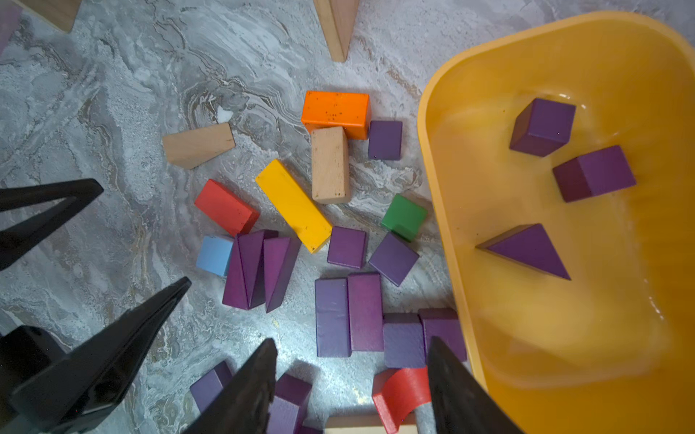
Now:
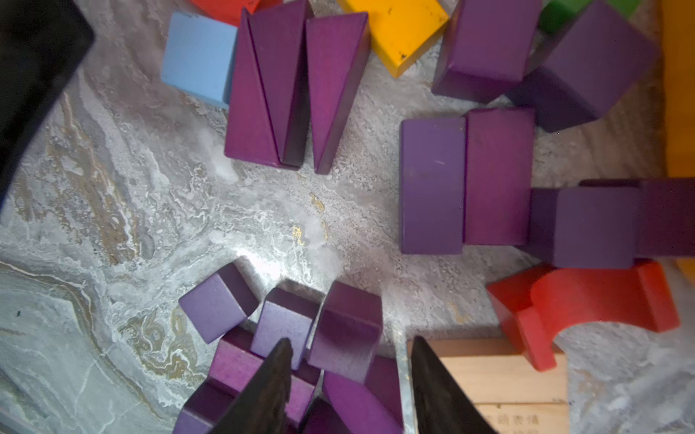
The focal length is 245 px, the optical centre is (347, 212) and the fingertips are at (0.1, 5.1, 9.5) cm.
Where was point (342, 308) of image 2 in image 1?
[283, 395]
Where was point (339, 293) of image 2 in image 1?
[284, 383]
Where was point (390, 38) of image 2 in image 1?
[306, 240]
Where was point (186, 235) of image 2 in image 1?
[199, 342]
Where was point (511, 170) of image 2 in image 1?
[371, 308]
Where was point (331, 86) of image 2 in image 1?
[274, 270]
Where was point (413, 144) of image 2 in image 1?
[320, 293]
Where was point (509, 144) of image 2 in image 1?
[369, 293]
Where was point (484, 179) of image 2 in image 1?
[358, 313]
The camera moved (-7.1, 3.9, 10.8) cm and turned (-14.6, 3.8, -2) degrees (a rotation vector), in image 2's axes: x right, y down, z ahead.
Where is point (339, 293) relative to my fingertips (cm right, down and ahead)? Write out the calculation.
In image 1: (284, 383)
Lens distortion: small
Corrected for the turn = (284, 383) rotated by (14.6, -3.8, 2) degrees = (271, 303)
Parallax in x = 271 − 339 = -68 px
Pixels from centre = 271 − 347 = -76 px
Depth = (focal length × move right − pixels from centre × move ahead) ÷ parallax = (245 × (-7.1) − (-76) × 10.8) ÷ (-68) = (-1739.5 − (-820.8)) ÷ (-68) = -918.7 ÷ (-68) = 13.5 cm
Right of the camera ≈ -0.5 cm
Down from the camera ≈ 4.2 cm
Offset = (right, down, depth) − fingertips = (-0.5, 4.2, 13.5) − (0.1, 5.1, 9.5) = (-0.6, -0.9, 4.0) cm
Is that point where the fingertips would close? no
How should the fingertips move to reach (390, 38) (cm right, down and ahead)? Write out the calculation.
In image 1: (306, 240)
Lens distortion: small, but non-square pixels can throw off triangulation
Depth ≈ 11.0 cm
Right of the camera ≈ 1.9 cm
Down from the camera ≈ -7.3 cm
Offset = (right, down, depth) − fingertips = (1.9, -7.3, 11.0) − (0.1, 5.1, 9.5) = (1.8, -12.4, 1.5) cm
Is that point where the fingertips would close? no
